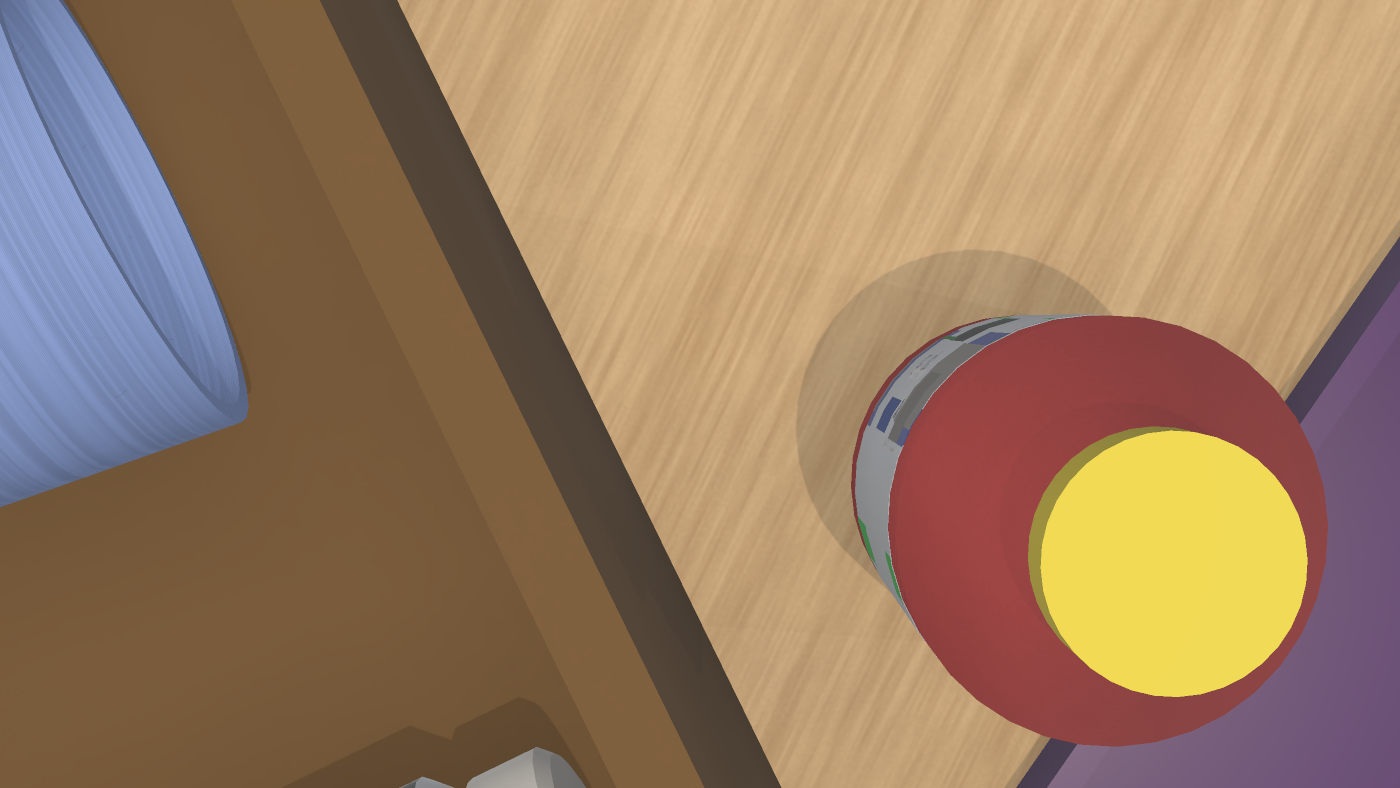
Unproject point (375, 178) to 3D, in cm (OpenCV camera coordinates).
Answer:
(-3.6, -2.4, 32.8)

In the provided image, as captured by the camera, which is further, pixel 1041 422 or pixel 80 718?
pixel 80 718

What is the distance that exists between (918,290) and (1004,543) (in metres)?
0.14

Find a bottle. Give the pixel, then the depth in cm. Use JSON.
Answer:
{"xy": [1092, 521], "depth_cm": 33.3}

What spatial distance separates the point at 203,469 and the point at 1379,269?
19.9 centimetres

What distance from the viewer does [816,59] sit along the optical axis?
49.7 cm

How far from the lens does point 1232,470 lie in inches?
13.11

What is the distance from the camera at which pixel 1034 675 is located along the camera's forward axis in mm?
368

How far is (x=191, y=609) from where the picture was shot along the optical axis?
0.50 m

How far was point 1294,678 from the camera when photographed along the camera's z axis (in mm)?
496

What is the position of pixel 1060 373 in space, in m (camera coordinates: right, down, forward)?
(0.045, -0.003, 0.371)

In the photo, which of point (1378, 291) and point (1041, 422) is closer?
point (1041, 422)

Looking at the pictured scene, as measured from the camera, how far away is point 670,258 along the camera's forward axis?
49.8 cm

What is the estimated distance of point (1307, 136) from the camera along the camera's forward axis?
497 millimetres

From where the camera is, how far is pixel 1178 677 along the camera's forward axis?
0.33 meters

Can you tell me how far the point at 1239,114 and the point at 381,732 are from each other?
0.581 feet

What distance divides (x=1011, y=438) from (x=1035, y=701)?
0.04 meters

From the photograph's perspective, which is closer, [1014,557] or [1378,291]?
[1014,557]
